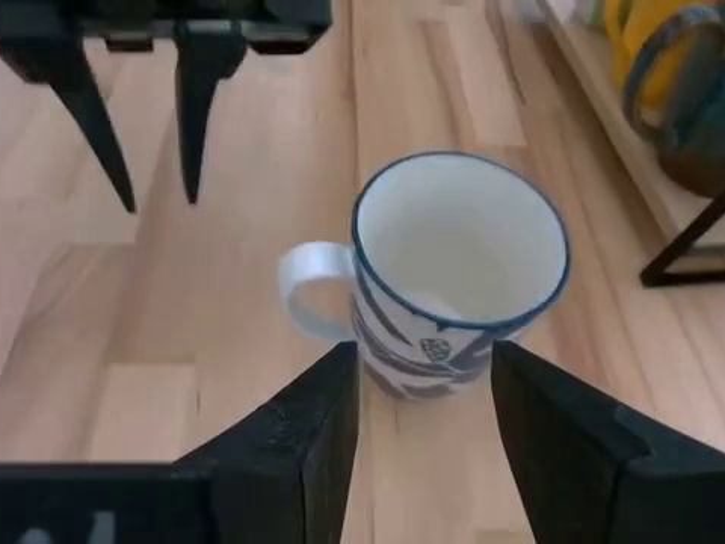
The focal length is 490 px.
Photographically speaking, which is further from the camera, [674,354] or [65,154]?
[65,154]

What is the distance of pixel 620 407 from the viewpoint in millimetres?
72

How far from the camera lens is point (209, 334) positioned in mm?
273

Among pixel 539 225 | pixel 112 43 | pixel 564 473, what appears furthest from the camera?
pixel 112 43

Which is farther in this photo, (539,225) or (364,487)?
(364,487)

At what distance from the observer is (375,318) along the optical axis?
191 millimetres

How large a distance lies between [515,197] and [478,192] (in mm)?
16

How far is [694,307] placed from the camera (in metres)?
0.31

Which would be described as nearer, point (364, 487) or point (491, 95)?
point (364, 487)

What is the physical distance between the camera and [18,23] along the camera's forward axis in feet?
0.63

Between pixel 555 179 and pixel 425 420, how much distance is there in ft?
0.72

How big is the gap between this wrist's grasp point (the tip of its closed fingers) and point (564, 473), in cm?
4.2

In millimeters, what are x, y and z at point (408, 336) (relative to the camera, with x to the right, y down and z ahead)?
(18, 24, 182)

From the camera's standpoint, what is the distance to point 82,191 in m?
0.32

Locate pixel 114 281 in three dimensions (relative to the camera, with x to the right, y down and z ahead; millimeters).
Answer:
(-142, 6, 286)

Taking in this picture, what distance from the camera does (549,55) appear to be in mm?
463

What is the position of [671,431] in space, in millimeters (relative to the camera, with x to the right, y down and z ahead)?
(42, 22, 64)

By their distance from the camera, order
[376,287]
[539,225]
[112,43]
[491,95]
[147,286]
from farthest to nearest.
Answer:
1. [491,95]
2. [147,286]
3. [112,43]
4. [539,225]
5. [376,287]

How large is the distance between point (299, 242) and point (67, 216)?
14.4 cm

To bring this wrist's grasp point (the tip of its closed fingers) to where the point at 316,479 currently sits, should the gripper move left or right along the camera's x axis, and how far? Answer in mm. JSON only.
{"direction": "left", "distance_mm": 22}

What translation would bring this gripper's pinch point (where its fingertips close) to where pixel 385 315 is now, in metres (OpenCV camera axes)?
(-0.007, -0.003, 0.074)

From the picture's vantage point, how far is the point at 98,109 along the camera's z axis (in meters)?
0.21

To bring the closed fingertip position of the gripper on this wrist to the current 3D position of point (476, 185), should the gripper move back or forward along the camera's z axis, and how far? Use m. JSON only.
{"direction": "forward", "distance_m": 0.098}

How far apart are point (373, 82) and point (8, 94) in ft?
0.90

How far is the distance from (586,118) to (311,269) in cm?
33.9

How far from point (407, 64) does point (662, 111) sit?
0.22m

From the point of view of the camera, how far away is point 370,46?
1.456 feet
